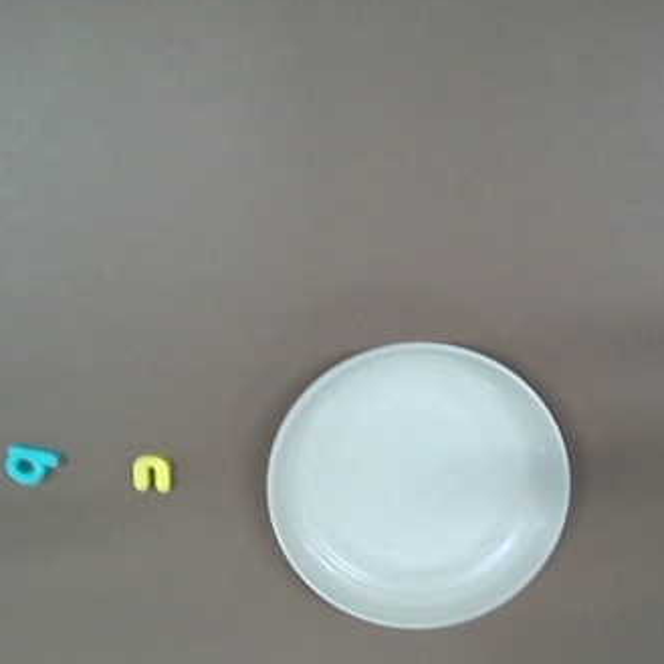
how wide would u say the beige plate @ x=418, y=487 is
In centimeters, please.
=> About 19.8 cm
